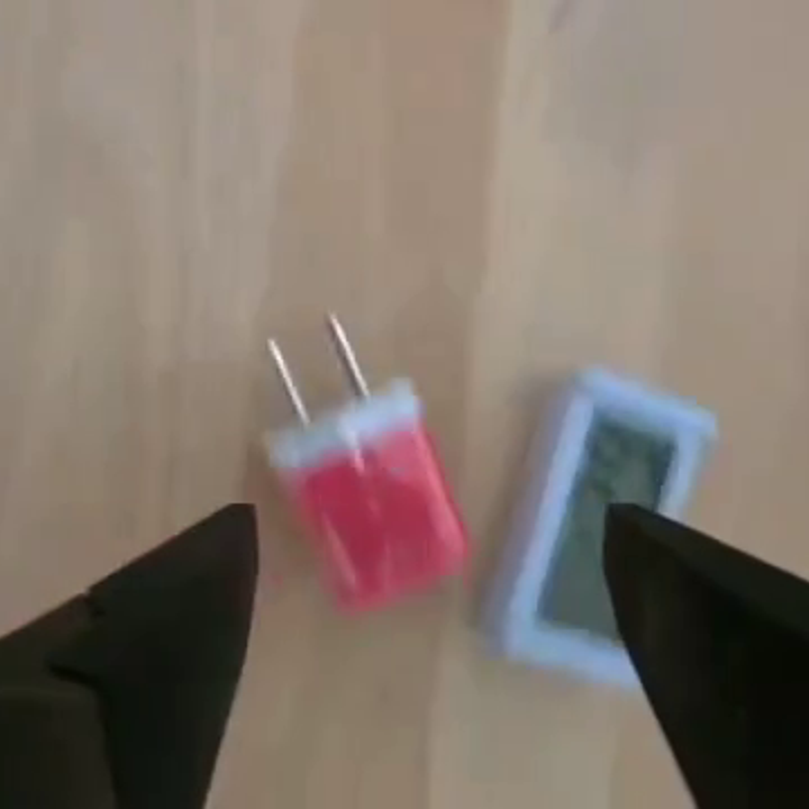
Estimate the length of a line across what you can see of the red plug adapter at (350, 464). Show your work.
Actual size ≈ 2.7 cm
Edges: (281, 489), (427, 438)
Apparent size = √((427 - 281)² + (489 - 438)²) = 155 px
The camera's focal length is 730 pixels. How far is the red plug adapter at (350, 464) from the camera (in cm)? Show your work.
Distance from the camera = focal length × actual size / apparent size = 730 × 2.7 / 155 = 12.7 cm
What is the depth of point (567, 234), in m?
0.170
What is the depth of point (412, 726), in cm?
15.8
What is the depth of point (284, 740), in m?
0.151
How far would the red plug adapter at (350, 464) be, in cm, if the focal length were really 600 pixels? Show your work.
Distance from the camera = focal length × actual size / apparent size = 600 × 2.7 / 155 = 10.5 cm
